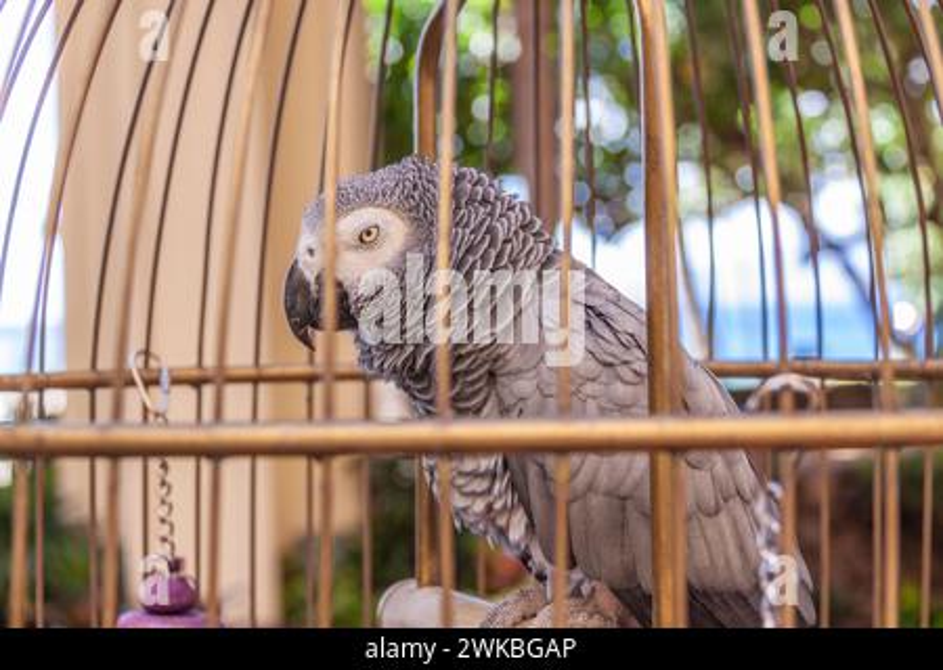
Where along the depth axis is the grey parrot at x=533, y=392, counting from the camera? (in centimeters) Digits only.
69.8
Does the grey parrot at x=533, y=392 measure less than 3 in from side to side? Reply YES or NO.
NO
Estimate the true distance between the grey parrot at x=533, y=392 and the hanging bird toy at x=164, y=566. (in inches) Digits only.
6.9
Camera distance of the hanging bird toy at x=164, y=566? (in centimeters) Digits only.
71.4
